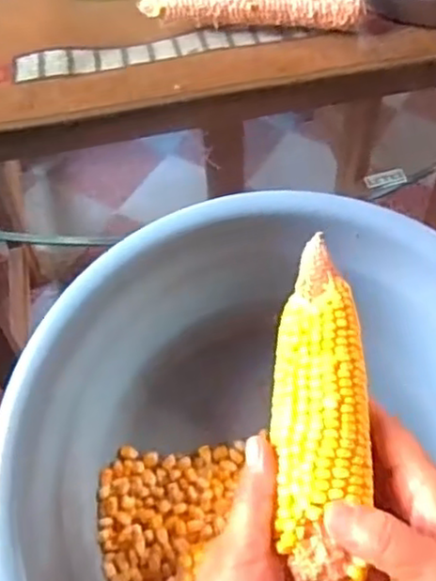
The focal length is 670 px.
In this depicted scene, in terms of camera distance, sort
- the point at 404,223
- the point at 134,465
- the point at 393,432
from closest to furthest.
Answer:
1. the point at 393,432
2. the point at 404,223
3. the point at 134,465

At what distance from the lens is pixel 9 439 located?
0.388 meters

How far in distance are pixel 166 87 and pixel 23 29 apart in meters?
0.184

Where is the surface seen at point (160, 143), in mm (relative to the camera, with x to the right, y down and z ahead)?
(-120, -309, 1368)

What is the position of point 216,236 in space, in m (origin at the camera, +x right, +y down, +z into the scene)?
(-0.001, -0.040, 0.485)

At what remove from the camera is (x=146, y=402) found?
502mm

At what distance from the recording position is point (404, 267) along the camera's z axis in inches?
17.98

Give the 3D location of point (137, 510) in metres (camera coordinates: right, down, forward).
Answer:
(-0.054, 0.148, 0.477)

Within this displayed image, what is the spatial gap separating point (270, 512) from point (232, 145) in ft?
1.346

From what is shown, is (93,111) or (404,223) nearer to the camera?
(404,223)

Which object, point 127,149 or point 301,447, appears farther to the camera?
point 127,149

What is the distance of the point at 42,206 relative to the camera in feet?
4.215

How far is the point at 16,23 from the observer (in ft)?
2.166

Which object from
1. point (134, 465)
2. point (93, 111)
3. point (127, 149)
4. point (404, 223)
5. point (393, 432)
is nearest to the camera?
point (393, 432)

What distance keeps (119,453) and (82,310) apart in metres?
0.130

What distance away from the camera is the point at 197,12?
0.616 m

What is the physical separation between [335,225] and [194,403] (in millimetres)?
166

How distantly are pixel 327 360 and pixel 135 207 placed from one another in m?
1.005

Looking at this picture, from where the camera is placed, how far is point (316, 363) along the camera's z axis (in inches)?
13.74

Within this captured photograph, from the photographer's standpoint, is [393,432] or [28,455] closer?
[393,432]

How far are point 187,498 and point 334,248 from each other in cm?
20.3

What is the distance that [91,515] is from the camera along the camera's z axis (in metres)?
0.467

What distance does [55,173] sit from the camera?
4.451ft
